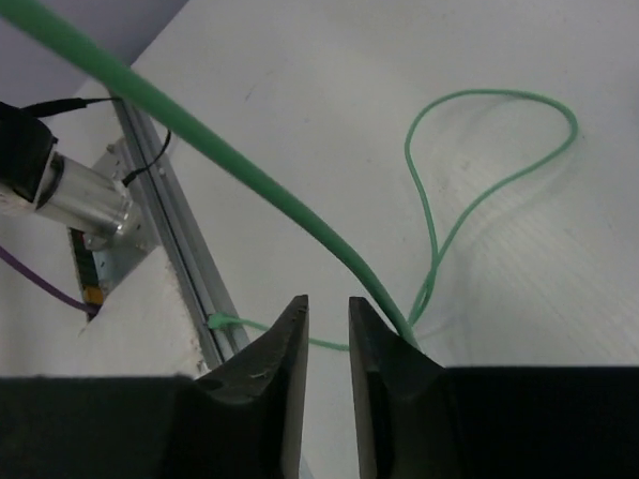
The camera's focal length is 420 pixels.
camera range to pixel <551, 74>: 10.8 inches
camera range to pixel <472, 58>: 12.3 inches
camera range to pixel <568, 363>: 8.5 inches
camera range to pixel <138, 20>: 24.4 inches
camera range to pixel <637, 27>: 10.1 inches
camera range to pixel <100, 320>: 17.0 inches
